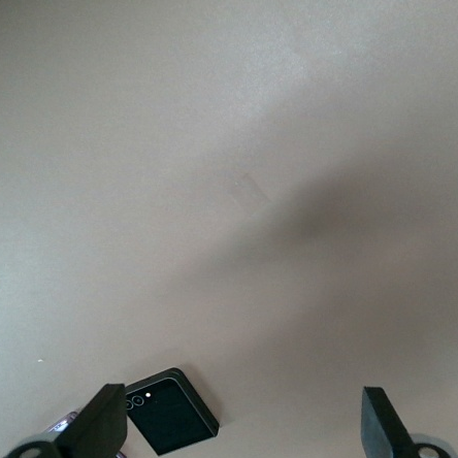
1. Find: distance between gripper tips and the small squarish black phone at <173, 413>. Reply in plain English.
The small squarish black phone at <173, 413> is 267 mm away.
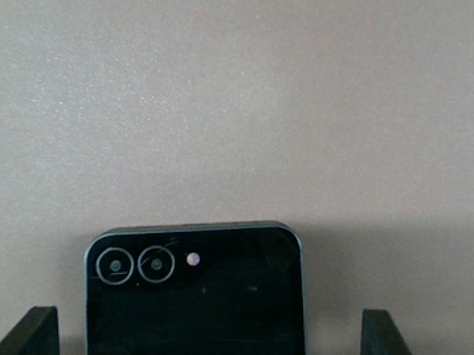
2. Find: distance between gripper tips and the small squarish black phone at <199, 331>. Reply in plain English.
The small squarish black phone at <199, 331> is 7 mm away.
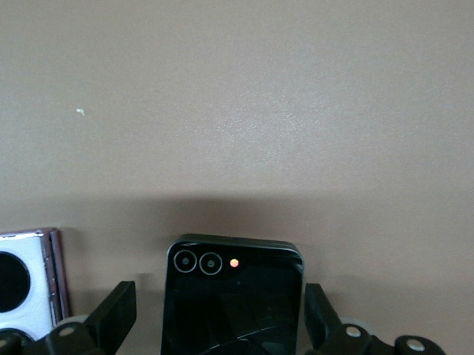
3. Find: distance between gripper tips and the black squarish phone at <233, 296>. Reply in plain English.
The black squarish phone at <233, 296> is 17 mm away.
